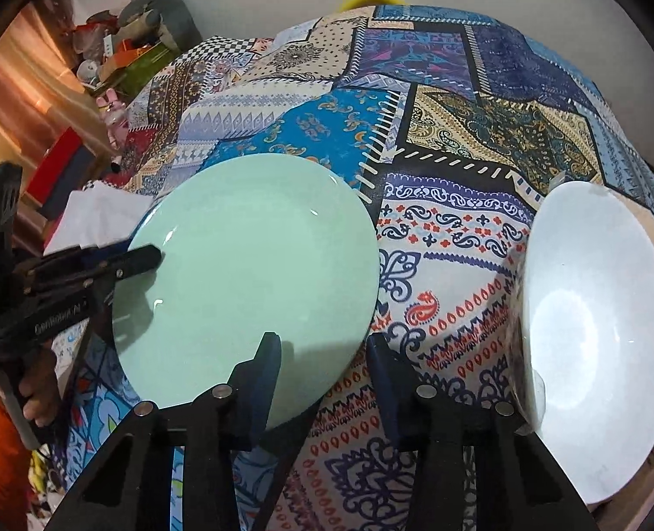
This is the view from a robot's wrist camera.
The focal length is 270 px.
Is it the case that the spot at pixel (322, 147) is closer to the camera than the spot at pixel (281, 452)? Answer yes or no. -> No.
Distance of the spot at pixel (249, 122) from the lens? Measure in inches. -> 12.6 inches.
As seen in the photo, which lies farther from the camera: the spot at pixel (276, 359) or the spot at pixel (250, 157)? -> The spot at pixel (250, 157).
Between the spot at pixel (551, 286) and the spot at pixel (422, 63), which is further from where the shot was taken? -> The spot at pixel (422, 63).
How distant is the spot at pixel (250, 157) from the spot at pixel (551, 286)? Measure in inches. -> 8.2 inches.
